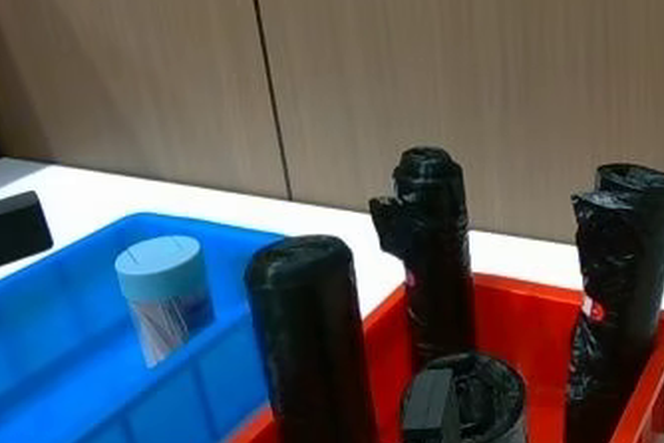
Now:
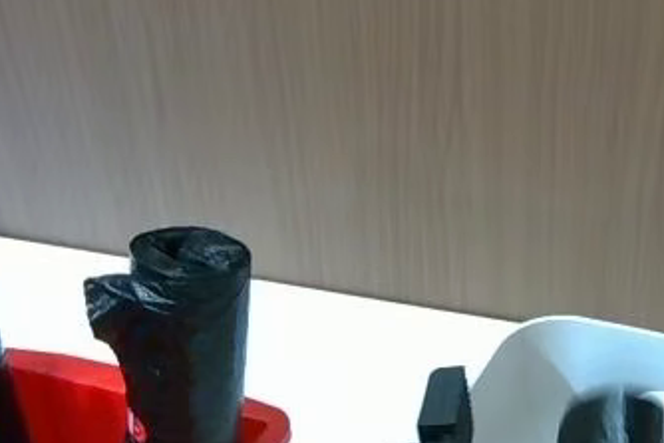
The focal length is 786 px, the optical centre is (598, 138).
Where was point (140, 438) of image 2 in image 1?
[597, 317]
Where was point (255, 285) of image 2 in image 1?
[571, 249]
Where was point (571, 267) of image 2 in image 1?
out of view
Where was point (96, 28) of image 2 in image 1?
[460, 42]
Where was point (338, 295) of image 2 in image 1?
hidden
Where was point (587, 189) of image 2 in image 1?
out of view
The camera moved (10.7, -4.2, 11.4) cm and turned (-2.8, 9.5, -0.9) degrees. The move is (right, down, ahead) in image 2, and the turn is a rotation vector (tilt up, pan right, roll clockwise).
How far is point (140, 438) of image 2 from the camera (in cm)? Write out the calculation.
Match in image 1: (597, 317)
Lens distortion: small
Without the rotation = (597, 317) rotated by (2.8, -9.5, 0.9) degrees = (464, 278)
Parallax in x = 464 - 140 = 324 px
Pixels from centre = 464 - 598 = -134 px
Depth = (focal length * move right - pixels from centre * move ahead) / parallax = (786 * 10.7 - (-134) * 11.4) / 324 = (8410.2 - (-1527.6)) / 324 = 9937.8 / 324 = 30.7 cm
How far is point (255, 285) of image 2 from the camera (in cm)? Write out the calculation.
Match in image 1: (571, 249)
Lens distortion: small
Without the rotation = (571, 249) rotated by (2.8, -9.5, 0.9) degrees = (438, 210)
Parallax in x = 438 - 255 = 183 px
Pixels from centre = 438 - 598 = -160 px
Depth = (focal length * move right - pixels from centre * move ahead) / parallax = (786 * 10.7 - (-160) * 11.4) / 183 = (8410.2 - (-1824)) / 183 = 10234.2 / 183 = 55.9 cm
